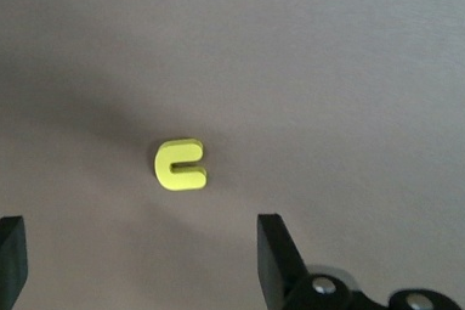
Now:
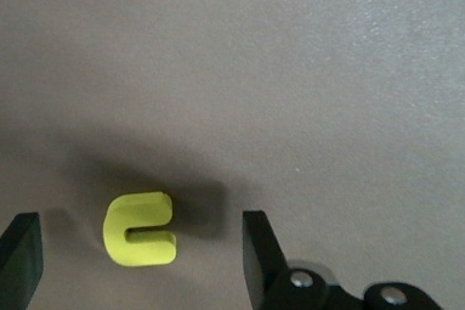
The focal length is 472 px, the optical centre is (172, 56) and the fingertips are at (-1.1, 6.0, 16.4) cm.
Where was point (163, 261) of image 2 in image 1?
[196, 186]
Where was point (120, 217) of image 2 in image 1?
[167, 155]
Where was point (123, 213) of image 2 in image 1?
[168, 152]
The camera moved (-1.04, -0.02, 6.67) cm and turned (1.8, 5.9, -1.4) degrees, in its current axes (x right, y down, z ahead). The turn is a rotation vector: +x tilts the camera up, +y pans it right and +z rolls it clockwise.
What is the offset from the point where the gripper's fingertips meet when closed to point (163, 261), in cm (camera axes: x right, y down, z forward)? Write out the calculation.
In image 1: (196, 186)
Lens distortion: small
With the camera's turn undone = (196, 186) rotated by (-1.8, -5.9, 1.4) degrees = (144, 202)
Disparity in y = 202 - 261 = -59 px
Pixels from centre = 202 - 56 = 146 px
Depth = (focal length * move down - pixels from centre * move ahead) / disparity = (472 * (-0.02) - 146 * 6.67) / (-59) = (-9.44 - 973.82) / (-59) = -983.26 / (-59) = 16.7 cm
Right of the camera = (x - centre x) * depth / focal length = (163 - 172) * 16.7 / 472 = -0.3 cm
Down from the camera = (y - centre y) * depth / focal length = (261 - 56) * 16.7 / 472 = 7.3 cm
Offset = (right, down, depth) - fingertips = (-0.3, 7.3, 16.7) - (-1.1, 6.0, 16.4) = (0.8, 1.3, 0.3) cm
Between the fingers? maybe
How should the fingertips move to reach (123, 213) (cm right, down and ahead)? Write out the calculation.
In image 1: (168, 152)
Lens distortion: small
With the camera's turn undone = (168, 152) rotated by (-1.8, -5.9, 1.4) degrees = (116, 168)
Disparity in y = 168 - 213 = -45 px
Pixels from centre = 168 - 56 = 112 px
Depth = (focal length * move down - pixels from centre * move ahead) / disparity = (472 * (-0.02) - 112 * 6.67) / (-45) = (-9.44 - 747.04) / (-45) = -756.48 / (-45) = 16.8 cm
Right of the camera = (x - centre x) * depth / focal length = (123 - 172) * 16.8 / 472 = -1.7 cm
Down from the camera = (y - centre y) * depth / focal length = (213 - 56) * 16.8 / 472 = 5.6 cm
Offset = (right, down, depth) - fingertips = (-1.7, 5.6, 16.8) - (-1.1, 6.0, 16.4) = (-0.6, -0.4, 0.4) cm
Between the fingers? yes
